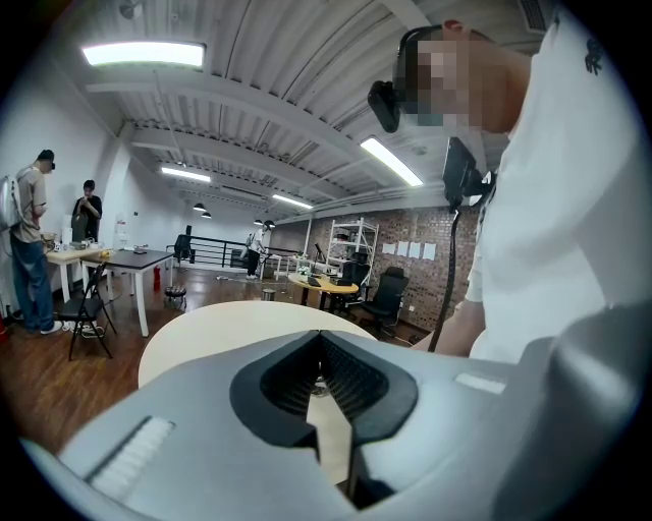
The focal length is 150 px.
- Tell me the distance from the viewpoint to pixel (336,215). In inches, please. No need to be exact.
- 139 inches.
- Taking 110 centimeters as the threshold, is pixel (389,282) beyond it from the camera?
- Yes.
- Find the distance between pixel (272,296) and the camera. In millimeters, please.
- It's about 2077 millimeters away.
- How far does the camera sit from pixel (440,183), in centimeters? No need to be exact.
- It's 154 centimeters away.
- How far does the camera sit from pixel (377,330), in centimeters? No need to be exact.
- 184 centimeters.
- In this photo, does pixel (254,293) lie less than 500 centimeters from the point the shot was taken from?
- Yes.
